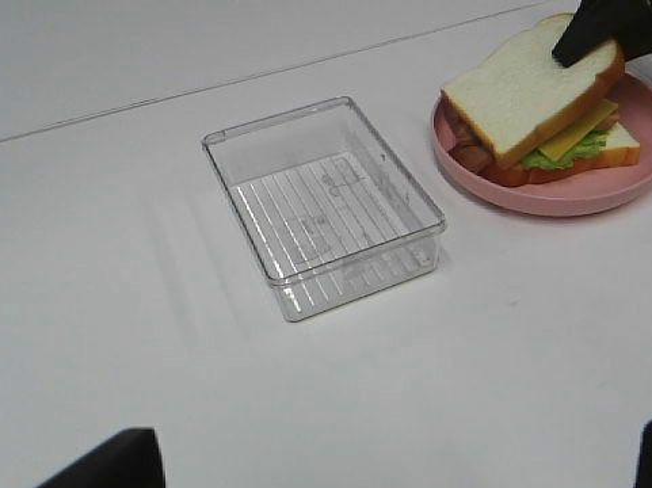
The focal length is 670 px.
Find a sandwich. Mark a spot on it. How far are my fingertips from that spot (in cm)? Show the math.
Where the fingertips would meet: pixel (397, 471), depth: about 12.1 cm
Sandwich: pixel (532, 121), depth: about 53.4 cm
Forward = object depth - fingertip depth = 53.4 - 12.1 = 41.3 cm
Right of the fingertips: about 10.7 cm
Down from the fingertips: about -17.0 cm
Total distance = sqrt(forward^2 + right^2 + down^2) = sqrt(41.3^2 + 10.7^2 + (-17.0)^2) = 45.9 cm
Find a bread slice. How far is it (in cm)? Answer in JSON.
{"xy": [519, 95], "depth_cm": 55.2}
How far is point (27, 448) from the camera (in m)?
0.418
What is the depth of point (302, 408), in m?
0.429
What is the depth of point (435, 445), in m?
0.407
